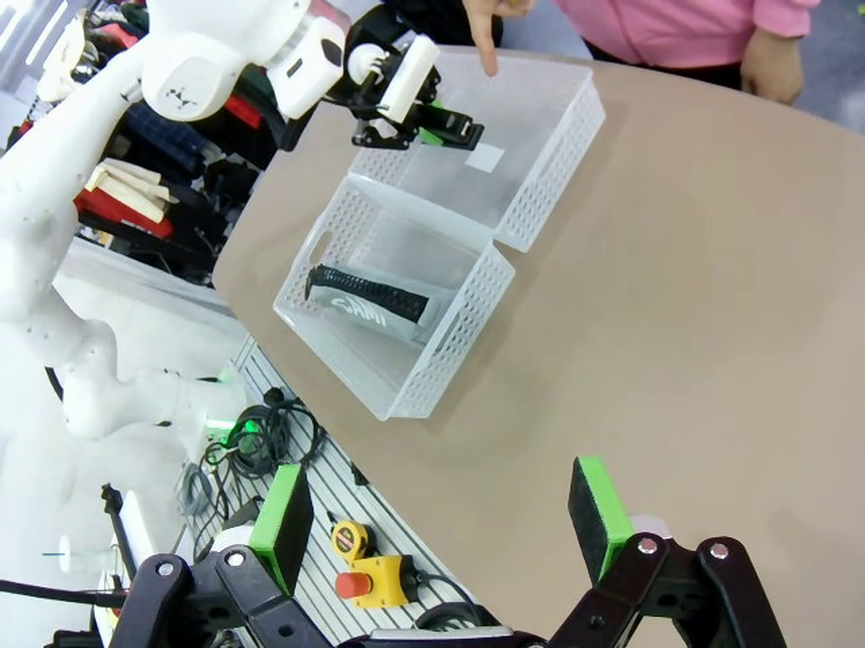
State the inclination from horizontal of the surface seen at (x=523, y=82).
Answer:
80 degrees
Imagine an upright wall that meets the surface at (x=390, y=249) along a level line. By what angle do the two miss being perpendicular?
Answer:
1 degree
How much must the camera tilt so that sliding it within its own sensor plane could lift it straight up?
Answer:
49 degrees
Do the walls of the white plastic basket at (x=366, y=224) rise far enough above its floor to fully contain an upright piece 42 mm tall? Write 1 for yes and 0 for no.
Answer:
1
